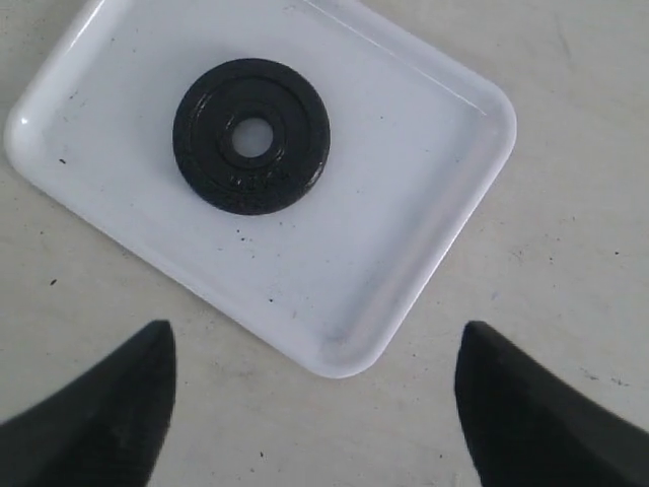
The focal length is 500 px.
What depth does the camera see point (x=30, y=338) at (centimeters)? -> Looks like 29.9 centimeters.
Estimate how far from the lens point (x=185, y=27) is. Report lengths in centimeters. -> Approximately 30.6 centimeters.
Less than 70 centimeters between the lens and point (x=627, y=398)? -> Yes
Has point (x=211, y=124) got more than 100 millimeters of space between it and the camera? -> Yes
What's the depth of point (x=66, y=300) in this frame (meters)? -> Around 0.299 meters.
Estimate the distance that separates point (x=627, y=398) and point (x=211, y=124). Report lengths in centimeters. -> They're about 27.8 centimeters apart.
